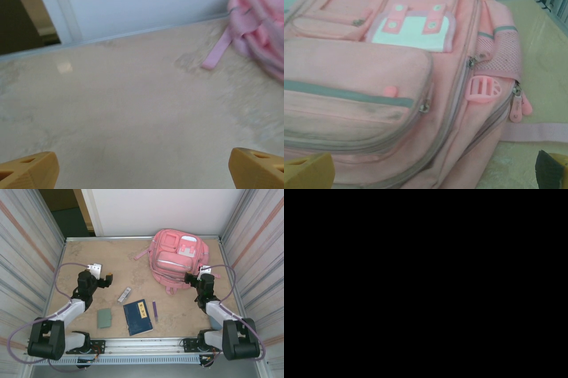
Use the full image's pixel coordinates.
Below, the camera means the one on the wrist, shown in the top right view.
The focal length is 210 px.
Is the student bag located at 388,84 positioned less than 4 inches from the arm's fingertips?
[A] Yes [B] No
Answer: [B]
